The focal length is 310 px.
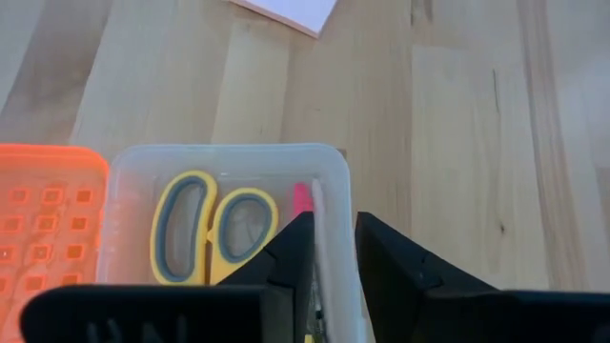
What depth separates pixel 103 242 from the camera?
0.167 m

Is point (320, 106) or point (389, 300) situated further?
point (320, 106)

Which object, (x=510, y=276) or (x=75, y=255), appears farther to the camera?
(x=510, y=276)

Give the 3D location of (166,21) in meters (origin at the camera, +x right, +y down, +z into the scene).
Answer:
(-0.108, -0.117, 0.233)

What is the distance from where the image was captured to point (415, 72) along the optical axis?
0.237 meters

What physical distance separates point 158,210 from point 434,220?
177 mm

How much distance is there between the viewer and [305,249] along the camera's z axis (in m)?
0.077

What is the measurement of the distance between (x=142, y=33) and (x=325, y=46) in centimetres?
13.8

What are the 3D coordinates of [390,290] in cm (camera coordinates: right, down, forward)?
(1.9, 2.7, 7.2)

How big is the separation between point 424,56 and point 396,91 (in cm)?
4.1

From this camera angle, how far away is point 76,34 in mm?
225

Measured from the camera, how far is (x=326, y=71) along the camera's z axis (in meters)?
0.231

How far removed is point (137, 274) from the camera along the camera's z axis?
0.583ft

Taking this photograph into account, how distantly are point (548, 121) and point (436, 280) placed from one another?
0.245 m

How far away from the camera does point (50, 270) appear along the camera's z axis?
17.7cm

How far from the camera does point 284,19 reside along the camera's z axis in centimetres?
23.8

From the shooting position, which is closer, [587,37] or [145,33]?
[145,33]
